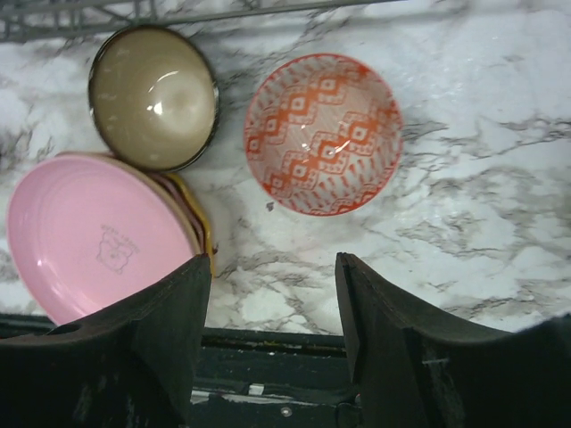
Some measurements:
I need to line up with the brown bowl seen at (153, 89). How far sideways, in millimetres? Answer: 115 millimeters to the left to line up with the brown bowl seen at (153, 89).
In the photo, does the pink plate seen at (94, 236) appear to the left of the hand? Reply YES or NO. Answer: YES
What's the approach distance from the fingertips to the red-patterned bowl seen at (324, 142), in millimetres? Answer: I'd say 165 millimeters.
